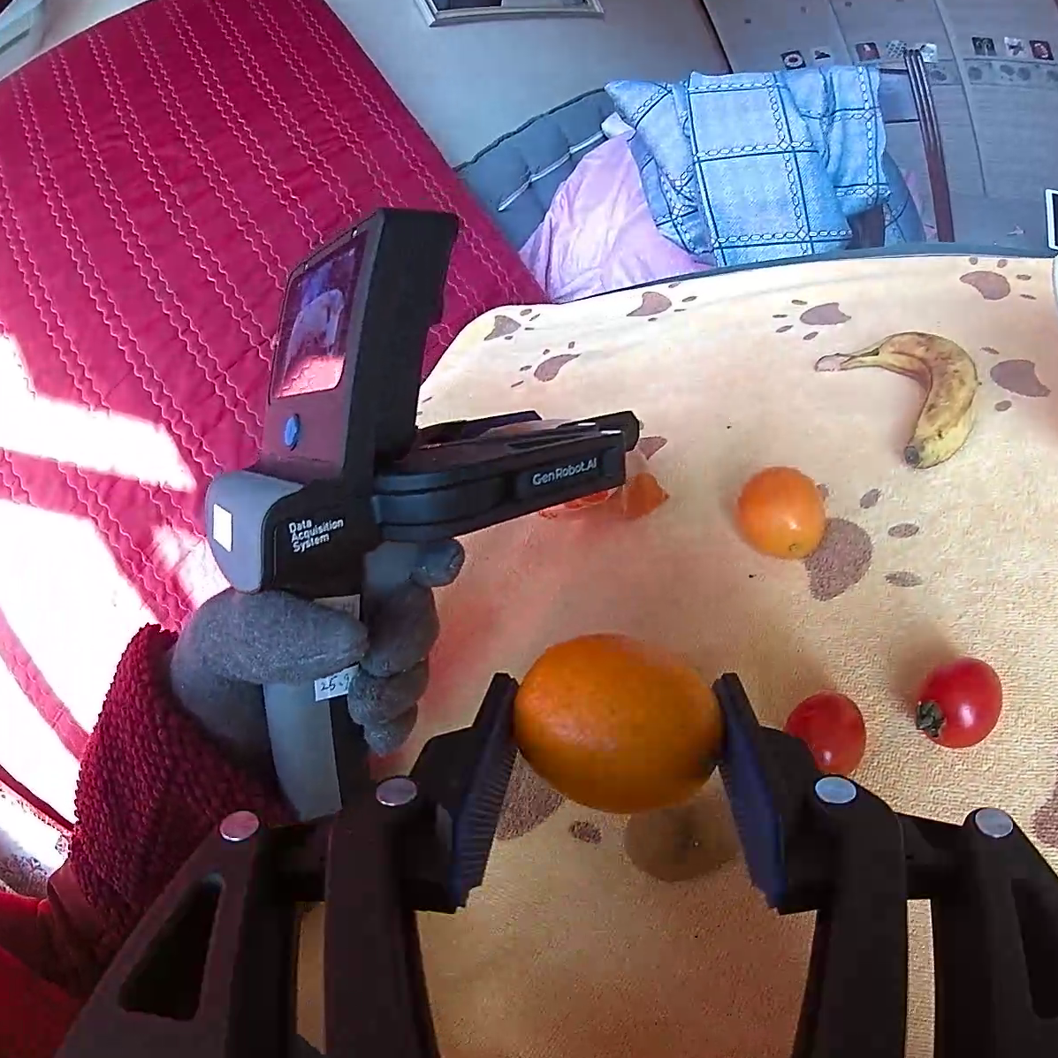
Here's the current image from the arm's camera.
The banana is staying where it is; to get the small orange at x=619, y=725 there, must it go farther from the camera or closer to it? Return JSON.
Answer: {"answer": "farther"}
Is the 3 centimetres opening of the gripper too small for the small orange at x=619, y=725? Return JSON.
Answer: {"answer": true}
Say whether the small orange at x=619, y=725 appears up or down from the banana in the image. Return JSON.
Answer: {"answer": "down"}
